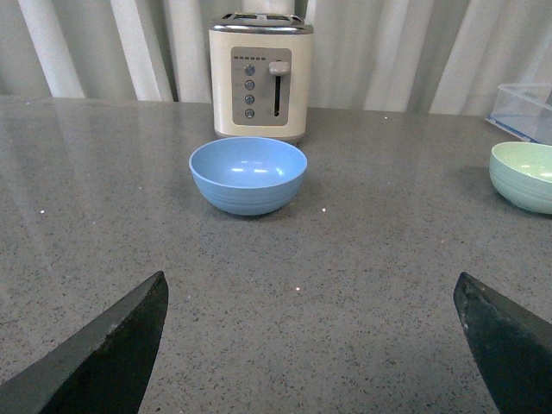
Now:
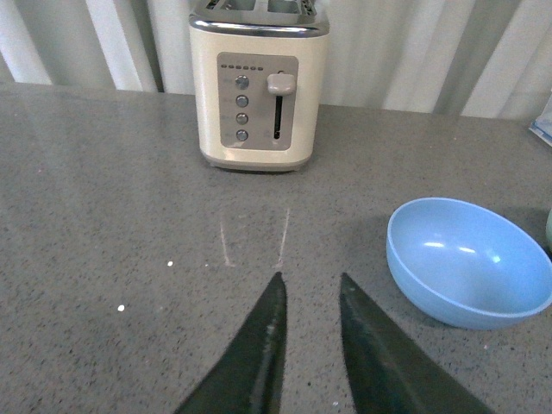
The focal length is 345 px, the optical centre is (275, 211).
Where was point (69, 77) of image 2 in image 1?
[99, 91]
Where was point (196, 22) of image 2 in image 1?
[214, 27]
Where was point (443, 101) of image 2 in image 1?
[413, 101]
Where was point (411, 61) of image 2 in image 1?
[383, 67]
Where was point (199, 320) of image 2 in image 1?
[223, 231]
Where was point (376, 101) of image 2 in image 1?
[357, 104]
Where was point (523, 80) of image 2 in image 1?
[476, 81]
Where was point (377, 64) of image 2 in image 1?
[355, 71]
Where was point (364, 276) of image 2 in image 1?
[349, 207]
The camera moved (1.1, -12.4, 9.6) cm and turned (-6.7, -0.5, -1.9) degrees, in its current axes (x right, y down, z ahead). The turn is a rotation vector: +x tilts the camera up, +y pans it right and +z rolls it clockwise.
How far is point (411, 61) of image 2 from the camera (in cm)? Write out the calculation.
Match in image 1: (383, 67)
Lens distortion: small
With the camera's turn undone = (383, 67) rotated by (6.7, 0.5, 1.9) degrees = (398, 20)
Shift in y = 20 - 61 = -41 px
Pixels from centre = 20 - 211 = -191 px
Depth = (focal length × move down - pixels from centre × move ahead) / shift = (345 × (-12.4) - (-191) × 9.6) / (-41) = (-4278 - (-1833.6)) / (-41) = -2444.4 / (-41) = 59.6 cm
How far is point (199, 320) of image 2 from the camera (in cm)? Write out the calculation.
Match in image 1: (223, 231)
Lens distortion: small
With the camera's turn undone = (223, 231) rotated by (6.7, 0.5, 1.9) degrees = (226, 189)
Shift in y = 189 - 320 = -131 px
Pixels from centre = 189 - 211 = -22 px
Depth = (focal length × move down - pixels from centre × move ahead) / shift = (345 × (-12.4) - (-22) × 9.6) / (-131) = (-4278 - (-211.2)) / (-131) = -4066.8 / (-131) = 31.0 cm
